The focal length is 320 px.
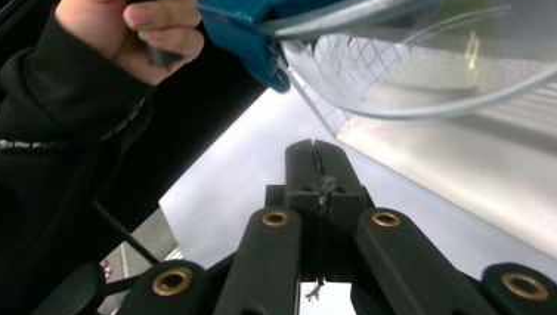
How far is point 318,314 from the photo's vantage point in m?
0.30

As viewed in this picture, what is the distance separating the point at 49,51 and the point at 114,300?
5.660ft

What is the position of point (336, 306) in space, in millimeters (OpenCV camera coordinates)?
(53, 137, 295)

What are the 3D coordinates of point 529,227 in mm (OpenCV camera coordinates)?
(186, 51, 236)

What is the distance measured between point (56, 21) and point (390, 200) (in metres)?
0.32

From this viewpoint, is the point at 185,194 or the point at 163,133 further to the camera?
the point at 163,133

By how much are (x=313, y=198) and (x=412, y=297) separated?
0.03 m

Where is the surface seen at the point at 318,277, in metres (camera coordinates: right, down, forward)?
(0.010, 0.031, 0.083)

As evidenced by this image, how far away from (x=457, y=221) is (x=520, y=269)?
0.825ft

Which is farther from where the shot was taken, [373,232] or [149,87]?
[149,87]

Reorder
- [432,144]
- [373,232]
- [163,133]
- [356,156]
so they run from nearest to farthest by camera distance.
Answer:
[373,232] → [432,144] → [356,156] → [163,133]

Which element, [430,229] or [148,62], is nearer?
[148,62]

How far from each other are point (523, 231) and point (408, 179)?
0.335ft

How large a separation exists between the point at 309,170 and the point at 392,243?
0.106 feet

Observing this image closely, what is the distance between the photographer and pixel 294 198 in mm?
80

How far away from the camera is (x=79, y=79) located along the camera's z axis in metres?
0.24

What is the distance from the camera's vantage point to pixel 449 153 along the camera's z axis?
0.997 feet

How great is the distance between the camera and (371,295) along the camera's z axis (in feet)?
0.22

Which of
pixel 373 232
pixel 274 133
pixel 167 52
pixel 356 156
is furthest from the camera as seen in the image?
pixel 274 133

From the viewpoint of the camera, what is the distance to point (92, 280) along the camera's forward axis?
459 mm

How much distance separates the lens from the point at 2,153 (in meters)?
0.27

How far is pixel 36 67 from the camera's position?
0.24 metres

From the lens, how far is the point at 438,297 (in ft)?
0.16
